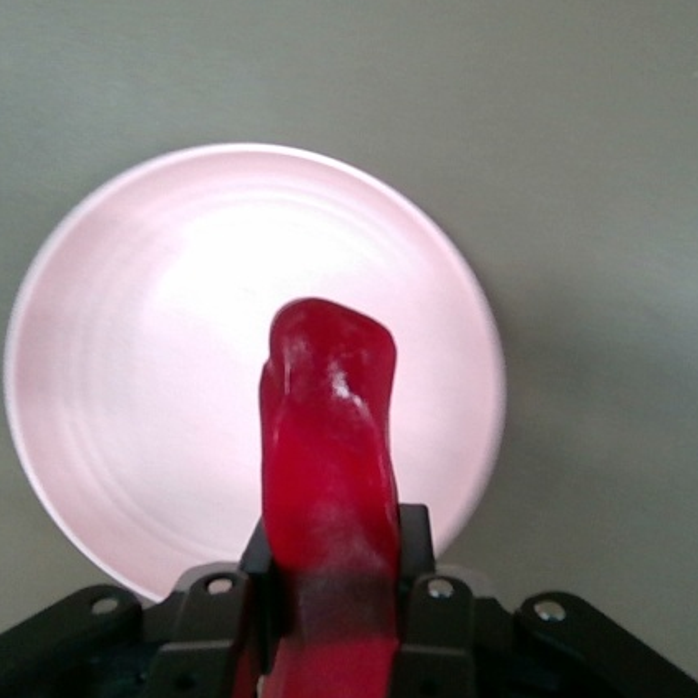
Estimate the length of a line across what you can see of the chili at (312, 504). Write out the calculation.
Physical size ≈ 2.7 cm
Edge pixels: (262, 504), (397, 504)
Size in pixels = 397 - 262 = 135 px
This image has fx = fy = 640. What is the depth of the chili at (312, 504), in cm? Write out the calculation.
Depth = focal length * physical size / size in pixels = 640 * 2.7 / 135 = 12.8 cm
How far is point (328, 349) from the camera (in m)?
0.13
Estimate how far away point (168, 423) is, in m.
0.28
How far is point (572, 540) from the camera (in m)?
0.29
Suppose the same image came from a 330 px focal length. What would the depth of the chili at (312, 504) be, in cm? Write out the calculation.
Depth = focal length * physical size / size in pixels = 330 * 2.7 / 135 = 6.6 cm
